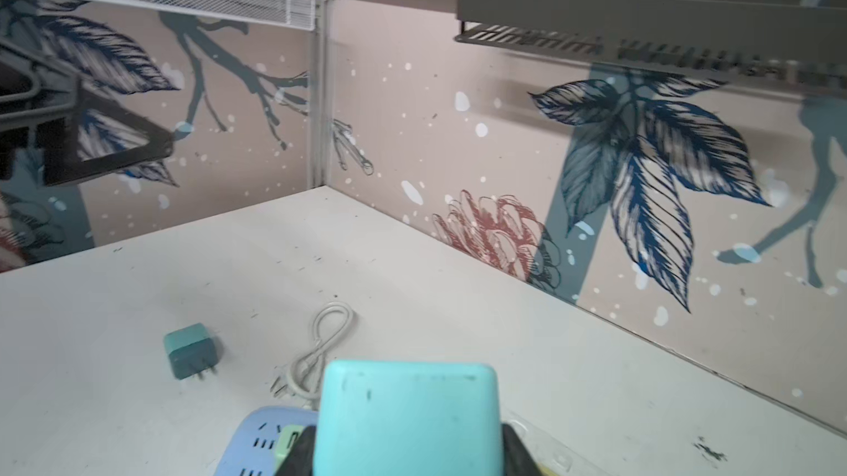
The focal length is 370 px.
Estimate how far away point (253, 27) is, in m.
0.714
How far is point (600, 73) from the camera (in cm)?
53.7
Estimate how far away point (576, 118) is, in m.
0.570
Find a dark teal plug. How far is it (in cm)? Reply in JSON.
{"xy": [190, 350], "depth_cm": 38.6}
